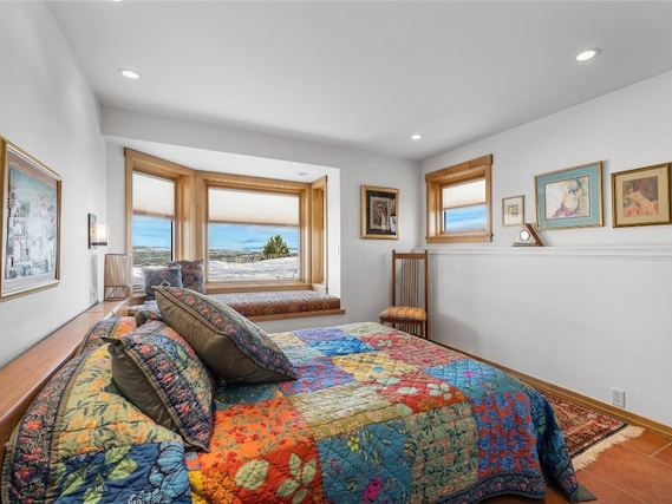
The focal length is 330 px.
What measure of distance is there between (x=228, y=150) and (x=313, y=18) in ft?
6.24

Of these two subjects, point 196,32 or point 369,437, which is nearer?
point 369,437

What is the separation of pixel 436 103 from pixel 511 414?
240 centimetres

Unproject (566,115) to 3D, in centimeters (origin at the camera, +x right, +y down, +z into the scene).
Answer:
(202, -120, 278)

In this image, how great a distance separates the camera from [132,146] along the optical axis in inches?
129

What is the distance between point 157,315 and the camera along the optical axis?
1.58m

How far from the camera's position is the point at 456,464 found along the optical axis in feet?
4.29

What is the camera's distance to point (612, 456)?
1.97m

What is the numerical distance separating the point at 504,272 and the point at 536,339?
2.30 ft

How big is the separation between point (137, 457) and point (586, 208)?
3.25 m

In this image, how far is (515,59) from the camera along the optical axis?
2.10 metres

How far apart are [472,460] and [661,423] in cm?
189

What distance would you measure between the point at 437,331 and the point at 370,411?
10.2ft

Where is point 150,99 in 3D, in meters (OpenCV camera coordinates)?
(-1.53, -1.26, 2.79)

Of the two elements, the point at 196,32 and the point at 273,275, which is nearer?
the point at 196,32

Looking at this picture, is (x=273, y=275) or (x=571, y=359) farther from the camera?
(x=273, y=275)

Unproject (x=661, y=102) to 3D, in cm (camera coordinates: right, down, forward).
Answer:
(229, -105, 221)

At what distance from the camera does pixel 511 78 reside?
233 centimetres

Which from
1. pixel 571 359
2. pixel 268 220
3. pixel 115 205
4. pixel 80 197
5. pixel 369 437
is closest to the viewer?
pixel 369 437

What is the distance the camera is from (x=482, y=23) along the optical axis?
1772 mm

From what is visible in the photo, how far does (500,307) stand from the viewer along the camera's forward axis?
3.35 metres

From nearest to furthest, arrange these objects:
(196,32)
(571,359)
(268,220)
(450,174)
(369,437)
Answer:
(369,437)
(196,32)
(571,359)
(450,174)
(268,220)

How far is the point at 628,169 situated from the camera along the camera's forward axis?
2.37 m
